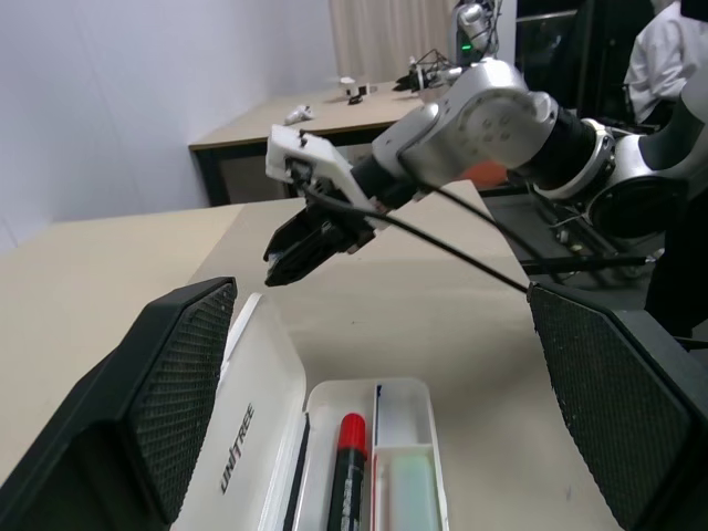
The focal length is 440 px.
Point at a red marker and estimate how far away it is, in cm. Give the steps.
Location: (345, 506)
Opposite edges: (334, 471), (362, 474)
Apparent span = √((362 - 334)² + (474 - 471)²) = 28 px
True span ≈ 1.6 cm
Distance from the camera = focal length × true span / apparent span = 440 × 1.6 / 28 = 25.1 cm
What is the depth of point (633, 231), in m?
0.330
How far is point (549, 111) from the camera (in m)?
0.297
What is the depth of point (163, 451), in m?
0.065
